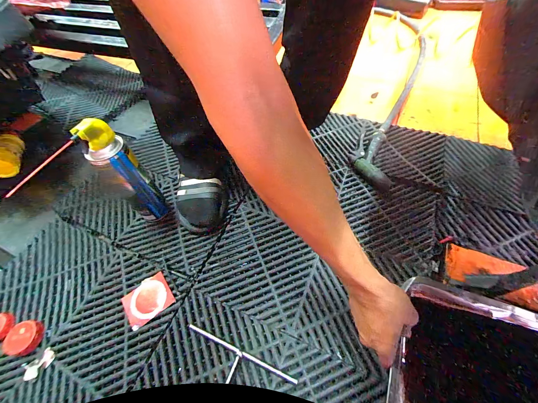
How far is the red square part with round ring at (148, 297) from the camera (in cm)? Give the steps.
Endpoints: (126, 316), (168, 284)
True span ≈ 9.9 cm
Span in the image = √((168 - 126)² + (316 - 284)²) = 53 px
Focal length ≈ 240 px
Distance = focal length × true span / span in the image = 240 × 9.9 / 53 = 44.8 cm
